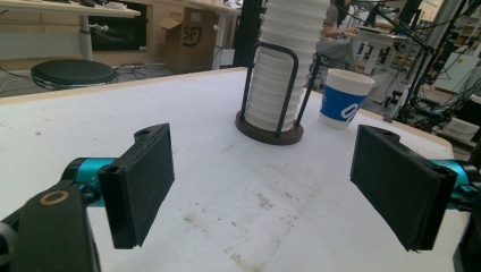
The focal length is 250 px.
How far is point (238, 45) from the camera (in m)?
1.491
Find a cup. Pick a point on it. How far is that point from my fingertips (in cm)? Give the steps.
Where the fingertips would meet: pixel (261, 152), depth ~ 11.4 cm
Cup: pixel (347, 87), depth ~ 40.5 cm
Forward = object depth - fingertip depth = 40.5 - 11.4 = 29.1 cm
Right of the fingertips ~ 16.7 cm
Down from the fingertips ~ -8.7 cm
Straight-line distance = sqrt(forward**2 + right**2 + down**2) = sqrt(29.1**2 + 16.7**2 + (-8.7)**2) = 34.7 cm
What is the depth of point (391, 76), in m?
2.928
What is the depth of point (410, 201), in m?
0.069
